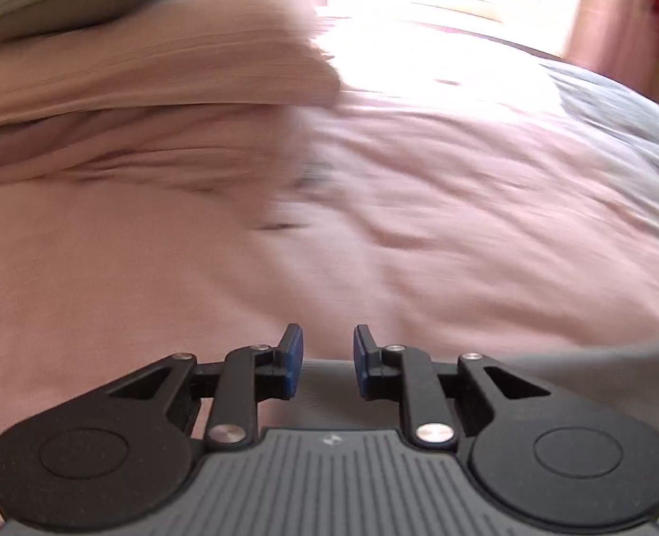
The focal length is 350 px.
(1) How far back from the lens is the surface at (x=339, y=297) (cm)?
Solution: 25.3 cm
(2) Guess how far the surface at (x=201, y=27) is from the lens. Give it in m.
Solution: 0.266 m
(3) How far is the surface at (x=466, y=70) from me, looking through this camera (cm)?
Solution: 59.4 cm
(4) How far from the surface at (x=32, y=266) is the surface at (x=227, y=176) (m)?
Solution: 0.209 m
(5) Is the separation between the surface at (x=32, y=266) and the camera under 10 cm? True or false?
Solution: False
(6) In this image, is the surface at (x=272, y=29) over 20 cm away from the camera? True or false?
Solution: True
